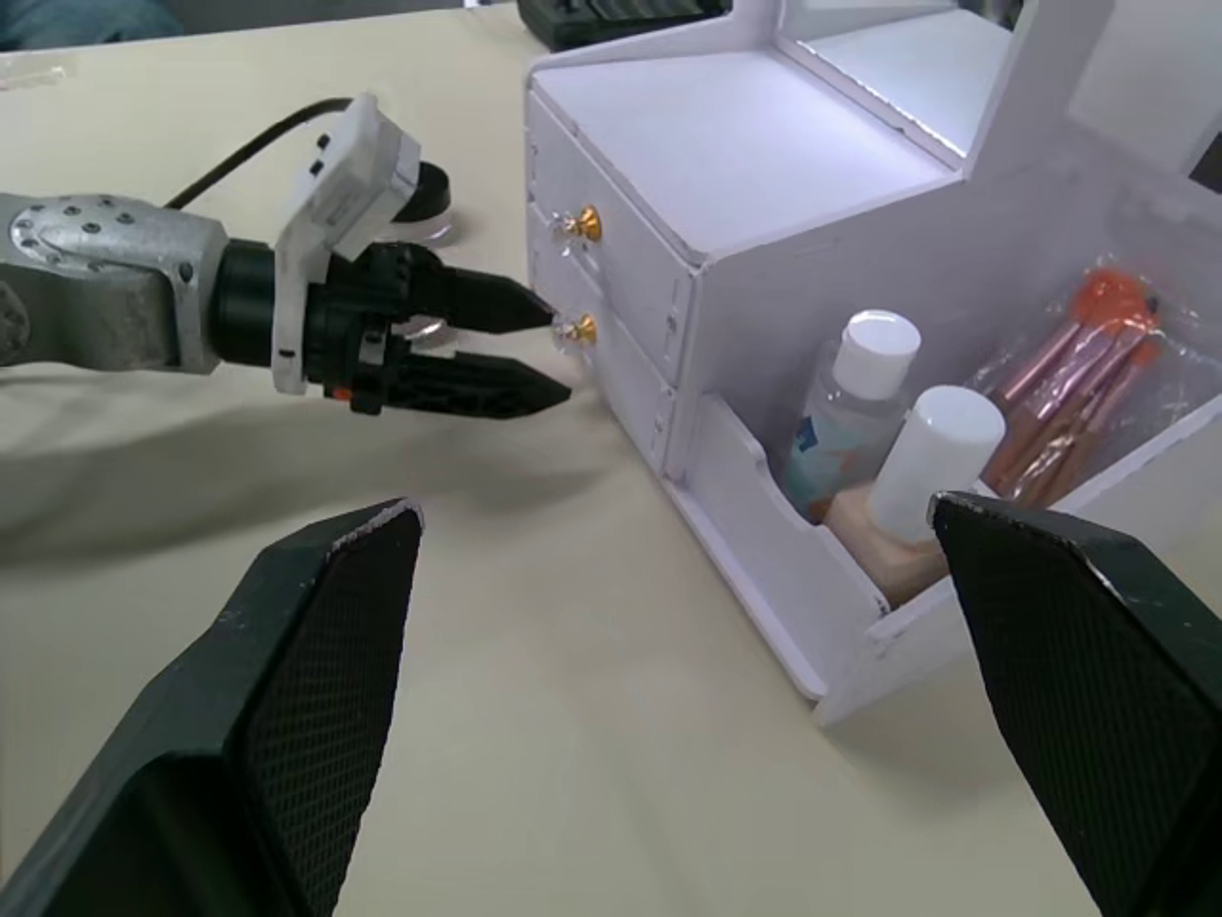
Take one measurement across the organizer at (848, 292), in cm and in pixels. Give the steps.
Actual size ≈ 22.2 cm
Edge pixels: (633, 437), (1093, 129)
Size in pixels = sqrt((1093 - 633)^2 + (437 - 129)^2) = 554 px
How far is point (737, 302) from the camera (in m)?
0.259
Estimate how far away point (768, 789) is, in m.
0.251
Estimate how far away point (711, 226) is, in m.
0.257
